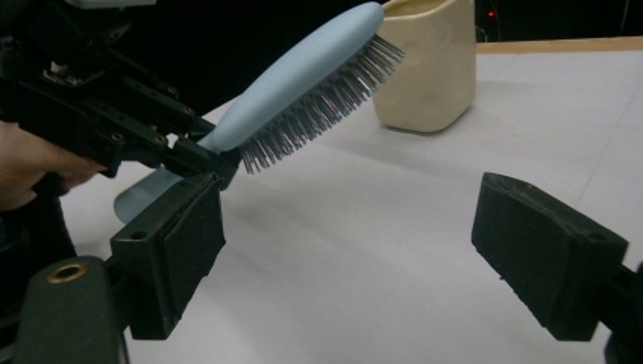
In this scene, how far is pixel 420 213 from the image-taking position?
0.232 metres

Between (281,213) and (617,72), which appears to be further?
(617,72)

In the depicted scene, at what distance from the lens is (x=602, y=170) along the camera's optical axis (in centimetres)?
21.7

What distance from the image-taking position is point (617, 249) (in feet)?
0.206

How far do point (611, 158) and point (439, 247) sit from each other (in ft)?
0.456

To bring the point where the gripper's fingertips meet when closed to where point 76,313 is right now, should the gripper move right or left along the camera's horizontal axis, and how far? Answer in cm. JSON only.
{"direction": "left", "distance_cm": 4.7}

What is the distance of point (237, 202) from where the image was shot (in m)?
0.309

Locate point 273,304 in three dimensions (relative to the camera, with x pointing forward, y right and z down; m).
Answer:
(0.204, -0.029, 0.076)

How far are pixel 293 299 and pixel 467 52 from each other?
0.245 meters

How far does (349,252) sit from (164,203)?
0.160 meters

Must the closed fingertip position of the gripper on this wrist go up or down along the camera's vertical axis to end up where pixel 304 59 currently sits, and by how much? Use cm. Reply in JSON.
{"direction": "up", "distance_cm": 6.8}

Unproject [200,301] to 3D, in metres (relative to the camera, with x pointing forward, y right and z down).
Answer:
(0.223, -0.082, 0.081)

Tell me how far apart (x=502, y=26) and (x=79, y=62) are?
198.1cm

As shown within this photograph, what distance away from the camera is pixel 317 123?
0.181 meters

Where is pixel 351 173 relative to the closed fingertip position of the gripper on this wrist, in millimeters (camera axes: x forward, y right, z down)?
(184, 18, -14)

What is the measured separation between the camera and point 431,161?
27.7 centimetres

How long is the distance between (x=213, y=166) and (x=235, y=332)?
10.0 cm

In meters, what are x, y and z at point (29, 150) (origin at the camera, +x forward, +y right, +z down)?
(0.184, -0.163, -0.017)

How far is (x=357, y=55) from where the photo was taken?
0.564 feet

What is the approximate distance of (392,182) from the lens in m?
0.269

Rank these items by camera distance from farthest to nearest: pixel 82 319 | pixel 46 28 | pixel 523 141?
pixel 523 141, pixel 46 28, pixel 82 319

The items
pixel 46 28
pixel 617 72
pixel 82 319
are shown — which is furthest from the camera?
pixel 617 72

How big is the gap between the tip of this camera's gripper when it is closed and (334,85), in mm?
86

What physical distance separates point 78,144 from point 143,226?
13.8 centimetres

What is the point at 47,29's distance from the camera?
0.535 ft

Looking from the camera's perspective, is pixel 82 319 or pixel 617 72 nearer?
pixel 82 319

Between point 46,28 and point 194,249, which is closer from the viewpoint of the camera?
point 194,249
